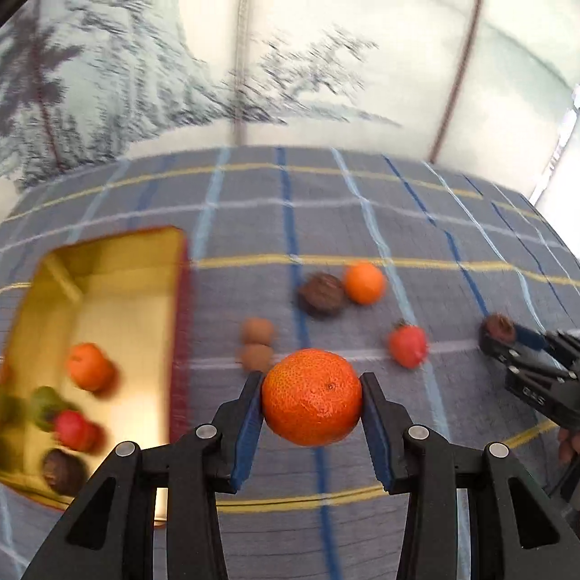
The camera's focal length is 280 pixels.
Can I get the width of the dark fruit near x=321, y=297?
4.1 centimetres.
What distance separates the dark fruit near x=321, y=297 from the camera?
23.0 centimetres.
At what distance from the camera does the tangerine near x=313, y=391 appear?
9.5 centimetres.
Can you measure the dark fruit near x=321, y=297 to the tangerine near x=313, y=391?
14.0 centimetres.
